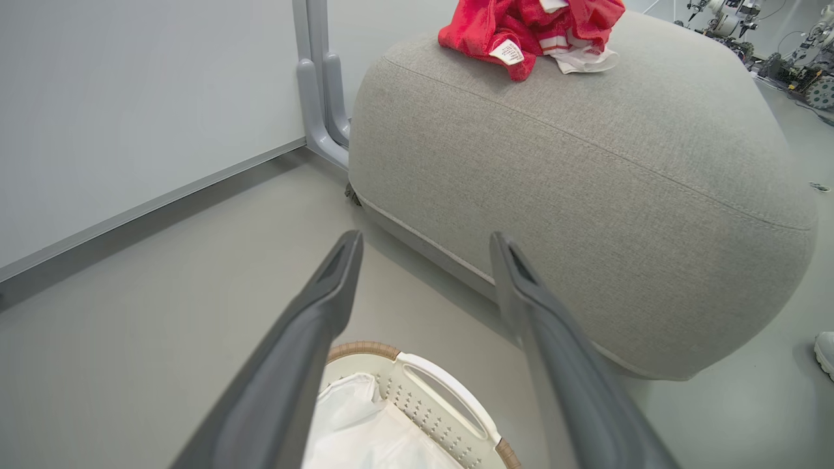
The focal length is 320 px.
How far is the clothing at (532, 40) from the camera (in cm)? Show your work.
Real size ≈ 20.2 cm
Edge pixels: (438, 40), (607, 40)
Size in pixels = 607 - 438 = 169 px
Distance from the camera = focal length * real size / size in pixels = 320 * 20.2 / 169 = 38.2 cm
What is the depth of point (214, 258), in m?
0.56
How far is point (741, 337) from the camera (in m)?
0.32
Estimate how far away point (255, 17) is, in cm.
51.6
